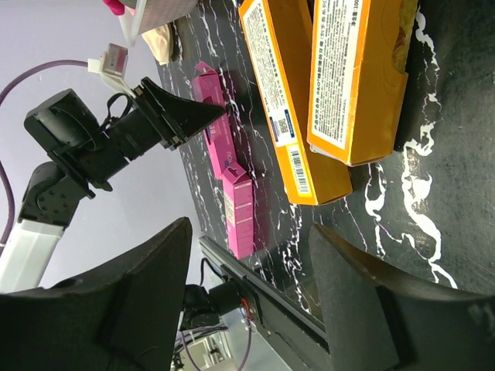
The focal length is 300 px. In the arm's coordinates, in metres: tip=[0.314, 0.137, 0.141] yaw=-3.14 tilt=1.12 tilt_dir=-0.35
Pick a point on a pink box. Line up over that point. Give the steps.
Pink box: pixel (237, 185)
Spot straight below the gripper: (422, 169)
Gap right in the image ≈ -0.239 m
Gap up in the image ≈ -0.131 m
Image right, in the arm's axes = (cos(yaw), sin(yaw)) = (cos(-3.14), sin(-3.14)) = (-1.000, -0.002)
Image up, in the arm's axes = (-sin(yaw), cos(yaw)) = (0.002, -1.000)
Move = gap right × image right + gap up × image up = -0.239 × (-1.000, -0.002) + (-0.131) × (0.002, -1.000) = (0.239, 0.131) m
Target = tip + move = (0.314, 0.137) + (0.239, 0.131) = (0.553, 0.268) m
Distance to move = √(0.239² + 0.131²) = 0.273 m
Lined up to begin with (within 0.02 m)? 0.273 ≥ 0.02, so no
